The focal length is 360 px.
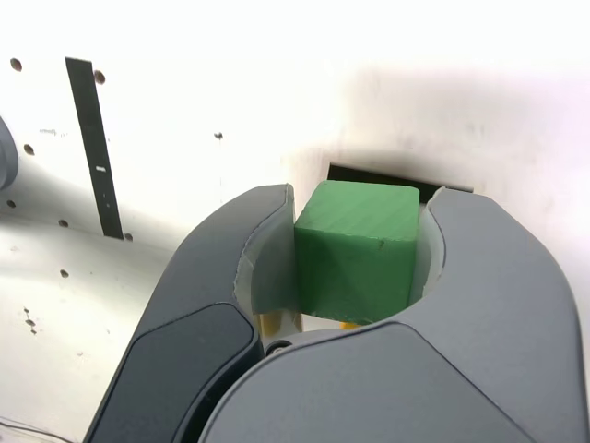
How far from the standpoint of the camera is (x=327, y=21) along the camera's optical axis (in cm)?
20.4

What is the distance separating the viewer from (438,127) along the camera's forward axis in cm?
22.3

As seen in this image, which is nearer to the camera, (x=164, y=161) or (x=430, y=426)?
(x=430, y=426)

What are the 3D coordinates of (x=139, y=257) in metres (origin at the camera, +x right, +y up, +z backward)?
(-0.141, -0.033, -0.331)

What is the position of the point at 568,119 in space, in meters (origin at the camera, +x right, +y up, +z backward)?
(0.160, 0.059, -0.207)

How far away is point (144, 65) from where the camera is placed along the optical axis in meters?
0.237

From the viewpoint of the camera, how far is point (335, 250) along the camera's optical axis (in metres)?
0.115

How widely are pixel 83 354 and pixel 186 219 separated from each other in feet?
0.898

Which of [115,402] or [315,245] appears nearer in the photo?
[115,402]

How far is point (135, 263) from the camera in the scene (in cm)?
33.6

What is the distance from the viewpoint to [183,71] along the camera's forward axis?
0.768ft

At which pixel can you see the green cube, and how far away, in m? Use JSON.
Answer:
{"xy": [358, 250], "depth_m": 0.112}

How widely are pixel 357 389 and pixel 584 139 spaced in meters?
0.238

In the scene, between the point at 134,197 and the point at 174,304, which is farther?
the point at 134,197

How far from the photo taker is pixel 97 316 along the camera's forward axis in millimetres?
390

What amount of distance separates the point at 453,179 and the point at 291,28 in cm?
14.0

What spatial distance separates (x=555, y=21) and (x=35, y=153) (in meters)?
0.365

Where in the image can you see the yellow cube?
[349, 325]

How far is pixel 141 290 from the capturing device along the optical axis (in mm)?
354
